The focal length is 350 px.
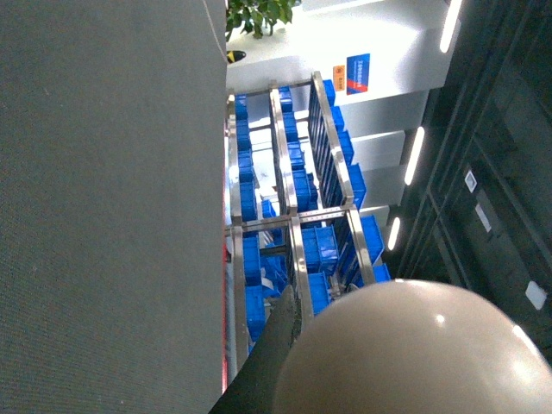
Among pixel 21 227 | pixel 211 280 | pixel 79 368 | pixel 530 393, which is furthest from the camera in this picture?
pixel 211 280

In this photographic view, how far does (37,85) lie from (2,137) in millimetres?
67

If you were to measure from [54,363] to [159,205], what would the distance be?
0.901 feet

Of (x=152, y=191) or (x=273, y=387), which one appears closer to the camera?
(x=273, y=387)

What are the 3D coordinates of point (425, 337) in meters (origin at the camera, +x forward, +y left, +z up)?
(0.074, -0.031, -0.026)

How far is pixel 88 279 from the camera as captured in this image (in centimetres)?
31.5

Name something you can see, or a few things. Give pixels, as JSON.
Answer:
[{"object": "silver steel-framed shelf", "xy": [293, 216]}]

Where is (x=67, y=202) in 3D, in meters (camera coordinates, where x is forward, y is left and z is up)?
(0.303, 0.189, 0.012)

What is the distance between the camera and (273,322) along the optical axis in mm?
98

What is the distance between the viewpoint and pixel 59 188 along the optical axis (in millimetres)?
295

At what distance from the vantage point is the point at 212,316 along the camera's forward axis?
0.696 m

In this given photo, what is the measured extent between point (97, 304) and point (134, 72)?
32.8 centimetres

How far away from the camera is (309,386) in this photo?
3.02 inches

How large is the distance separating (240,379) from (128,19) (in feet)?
1.805

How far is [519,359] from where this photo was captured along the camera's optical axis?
0.070 metres

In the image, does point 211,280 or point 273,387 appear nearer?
point 273,387

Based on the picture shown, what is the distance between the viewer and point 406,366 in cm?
7.0

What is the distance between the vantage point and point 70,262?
0.294 meters
